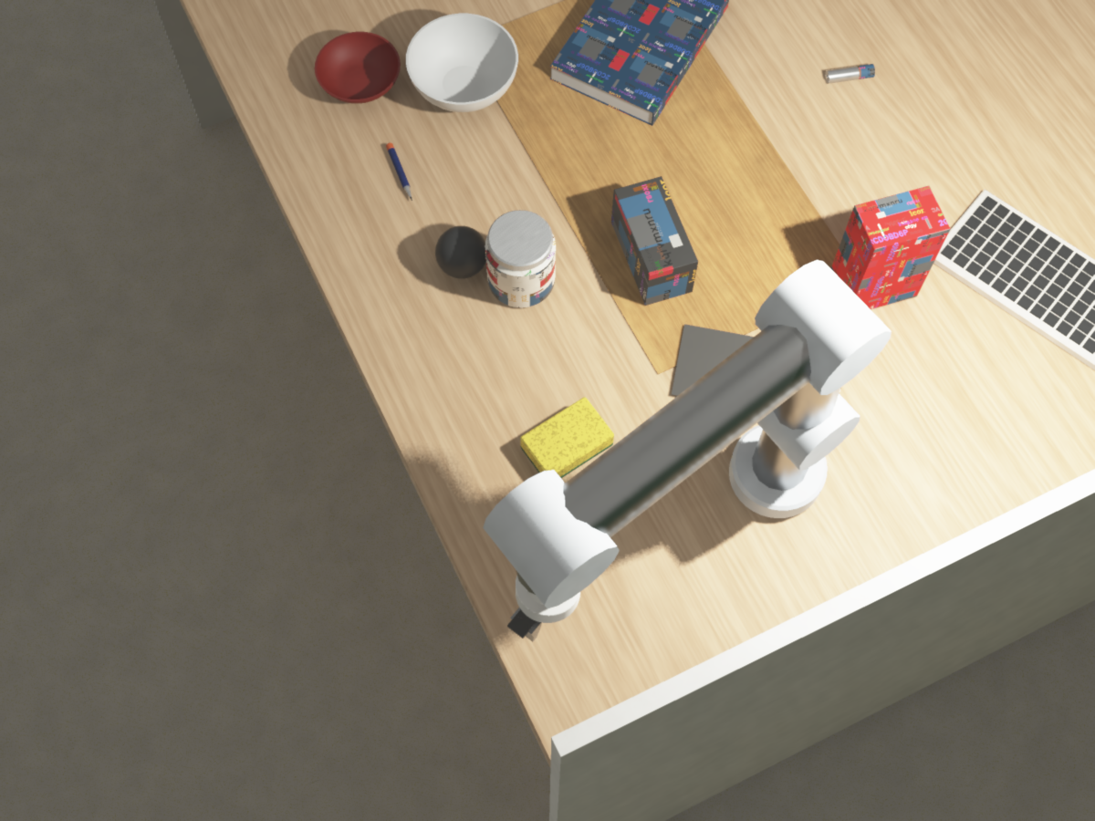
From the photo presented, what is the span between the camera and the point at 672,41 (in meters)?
1.933

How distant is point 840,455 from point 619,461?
20.61 inches

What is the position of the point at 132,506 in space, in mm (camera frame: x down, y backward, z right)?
(170, -2510, -733)

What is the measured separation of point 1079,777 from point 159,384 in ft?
5.683

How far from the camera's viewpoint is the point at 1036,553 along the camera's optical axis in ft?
5.273

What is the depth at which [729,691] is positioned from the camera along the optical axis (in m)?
1.445

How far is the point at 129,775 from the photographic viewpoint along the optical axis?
7.609ft

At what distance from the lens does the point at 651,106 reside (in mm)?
1889

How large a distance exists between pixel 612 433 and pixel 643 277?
0.680ft

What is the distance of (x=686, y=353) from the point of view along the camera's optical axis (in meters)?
1.767

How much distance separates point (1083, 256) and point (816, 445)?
572mm

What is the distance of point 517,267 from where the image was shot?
170.9 centimetres

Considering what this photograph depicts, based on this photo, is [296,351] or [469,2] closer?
[469,2]

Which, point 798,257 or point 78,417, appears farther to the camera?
point 78,417

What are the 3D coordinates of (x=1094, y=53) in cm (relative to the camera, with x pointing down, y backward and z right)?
(-49.4, -196.5, 75.6)

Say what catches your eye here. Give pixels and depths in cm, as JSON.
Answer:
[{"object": "box", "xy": [891, 246], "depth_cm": 165.0}, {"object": "sponge", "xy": [568, 439], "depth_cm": 169.3}]

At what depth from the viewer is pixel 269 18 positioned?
6.516 ft

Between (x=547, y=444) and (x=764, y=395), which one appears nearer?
(x=764, y=395)
